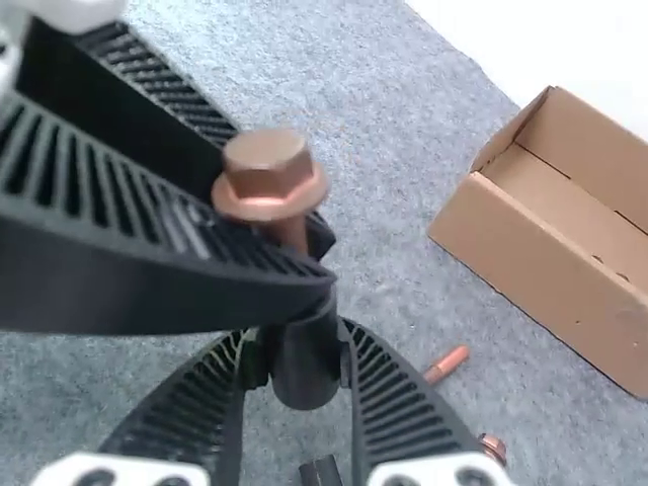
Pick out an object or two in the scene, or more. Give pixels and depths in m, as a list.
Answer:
- bolt (269,187): 0.080 m
- black sleeve (303,358): 0.114 m

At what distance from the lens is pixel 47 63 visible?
0.266 feet

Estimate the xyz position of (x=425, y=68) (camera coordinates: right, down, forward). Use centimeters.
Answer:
(9.8, -18.7, 48.8)

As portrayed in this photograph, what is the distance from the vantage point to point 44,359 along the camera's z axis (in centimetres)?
22.3

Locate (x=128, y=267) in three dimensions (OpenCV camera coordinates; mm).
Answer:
(-28, 3, 61)

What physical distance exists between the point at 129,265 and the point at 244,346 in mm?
53

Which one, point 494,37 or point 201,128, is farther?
point 494,37

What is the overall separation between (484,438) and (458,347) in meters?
0.056

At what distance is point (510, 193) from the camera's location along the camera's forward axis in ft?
1.329

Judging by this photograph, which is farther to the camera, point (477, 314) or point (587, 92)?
point (587, 92)

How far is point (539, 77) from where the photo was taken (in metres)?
0.483

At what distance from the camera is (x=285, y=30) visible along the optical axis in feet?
1.485

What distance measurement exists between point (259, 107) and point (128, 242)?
0.332 metres

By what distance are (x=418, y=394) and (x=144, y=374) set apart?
0.184 m

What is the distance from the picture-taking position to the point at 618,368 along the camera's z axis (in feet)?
1.013

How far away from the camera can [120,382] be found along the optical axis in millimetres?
228

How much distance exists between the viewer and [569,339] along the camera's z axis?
12.57 inches

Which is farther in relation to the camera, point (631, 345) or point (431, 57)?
point (431, 57)
